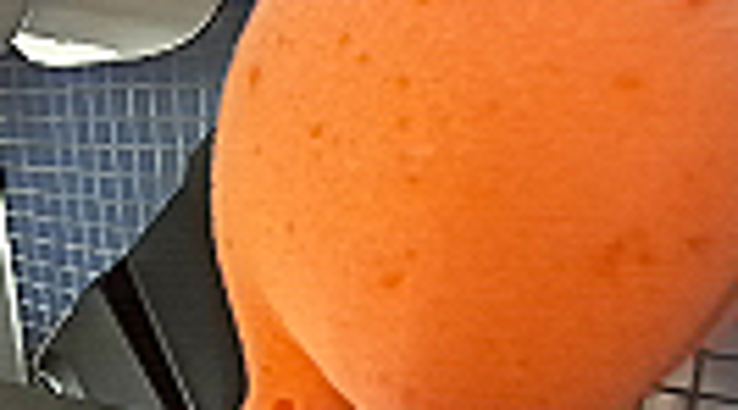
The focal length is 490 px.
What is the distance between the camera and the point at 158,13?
658 millimetres

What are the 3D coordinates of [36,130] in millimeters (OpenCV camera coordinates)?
(-680, -153, 927)

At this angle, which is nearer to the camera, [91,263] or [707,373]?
[707,373]

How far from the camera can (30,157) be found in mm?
950

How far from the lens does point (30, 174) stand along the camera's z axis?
0.961m

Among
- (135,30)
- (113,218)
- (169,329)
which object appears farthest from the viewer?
(113,218)

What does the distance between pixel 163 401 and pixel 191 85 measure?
47.3 cm

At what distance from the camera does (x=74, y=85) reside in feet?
2.821

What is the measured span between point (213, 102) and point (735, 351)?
733mm

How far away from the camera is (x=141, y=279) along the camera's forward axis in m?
0.536

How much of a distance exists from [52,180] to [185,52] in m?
0.451

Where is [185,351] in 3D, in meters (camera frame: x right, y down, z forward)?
(-0.206, 0.166, 0.530)

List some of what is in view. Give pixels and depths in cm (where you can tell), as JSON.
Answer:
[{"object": "blue tiled floor", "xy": [97, 157], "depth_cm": 87.4}, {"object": "sponge", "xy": [496, 196]}]

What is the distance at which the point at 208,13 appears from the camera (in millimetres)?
703

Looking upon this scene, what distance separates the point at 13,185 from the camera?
98.8cm

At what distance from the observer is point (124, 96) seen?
81.3cm

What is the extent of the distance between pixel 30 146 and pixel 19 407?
2.742ft

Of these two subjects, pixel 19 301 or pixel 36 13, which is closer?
pixel 36 13
